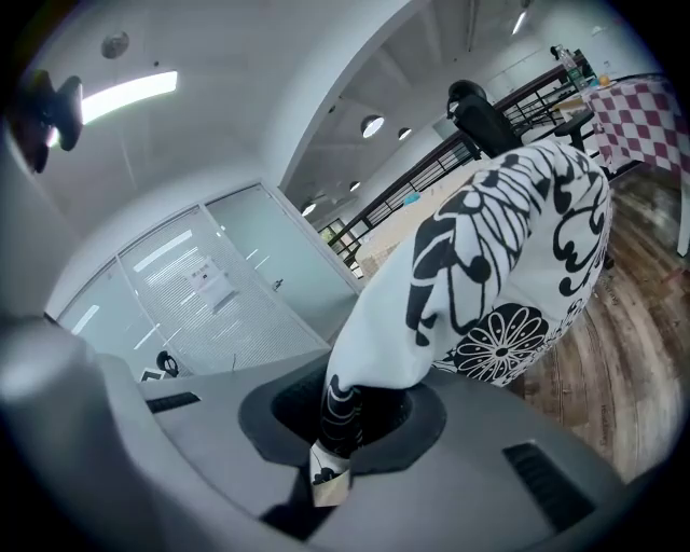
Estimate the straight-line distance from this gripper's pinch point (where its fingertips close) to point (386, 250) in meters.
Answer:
0.615

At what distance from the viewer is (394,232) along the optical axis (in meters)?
0.772

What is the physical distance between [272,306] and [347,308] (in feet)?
3.631

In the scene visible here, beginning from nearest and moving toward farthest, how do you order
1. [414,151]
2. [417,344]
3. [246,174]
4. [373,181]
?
1. [417,344]
2. [246,174]
3. [414,151]
4. [373,181]

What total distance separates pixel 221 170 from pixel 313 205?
10.029 ft

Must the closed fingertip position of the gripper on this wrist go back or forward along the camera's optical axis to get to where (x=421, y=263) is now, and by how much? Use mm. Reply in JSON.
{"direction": "back", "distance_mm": 46}

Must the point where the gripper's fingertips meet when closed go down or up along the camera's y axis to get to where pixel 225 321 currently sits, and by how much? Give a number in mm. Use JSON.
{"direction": "down", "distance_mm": 429}

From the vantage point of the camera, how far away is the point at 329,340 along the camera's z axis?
2.059 metres

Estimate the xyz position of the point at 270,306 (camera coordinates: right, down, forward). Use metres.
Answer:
(-0.858, 0.369, 1.689)

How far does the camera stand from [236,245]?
1738 mm

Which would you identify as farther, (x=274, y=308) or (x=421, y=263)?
(x=274, y=308)

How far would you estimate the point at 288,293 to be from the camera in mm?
1971

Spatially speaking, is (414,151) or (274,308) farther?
(414,151)

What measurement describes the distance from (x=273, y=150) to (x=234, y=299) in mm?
2095

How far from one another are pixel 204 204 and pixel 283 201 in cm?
107.1

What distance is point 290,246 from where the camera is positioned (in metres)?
2.156

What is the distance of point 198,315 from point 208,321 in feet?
0.379

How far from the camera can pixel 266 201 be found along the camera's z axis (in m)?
2.109

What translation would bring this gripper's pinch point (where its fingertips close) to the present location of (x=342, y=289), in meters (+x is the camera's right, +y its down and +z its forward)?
(-0.076, 0.190, 2.341)

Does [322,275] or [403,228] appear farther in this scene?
[322,275]

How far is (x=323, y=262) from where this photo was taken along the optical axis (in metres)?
2.388

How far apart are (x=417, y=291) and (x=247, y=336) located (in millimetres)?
1853

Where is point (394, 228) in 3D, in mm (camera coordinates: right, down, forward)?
(245, -240, 831)

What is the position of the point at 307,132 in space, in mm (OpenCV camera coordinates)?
(-475, -1681, 1560)

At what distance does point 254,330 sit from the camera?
1515 millimetres

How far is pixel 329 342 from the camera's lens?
201.8 cm

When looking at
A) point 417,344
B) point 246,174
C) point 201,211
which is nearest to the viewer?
point 417,344
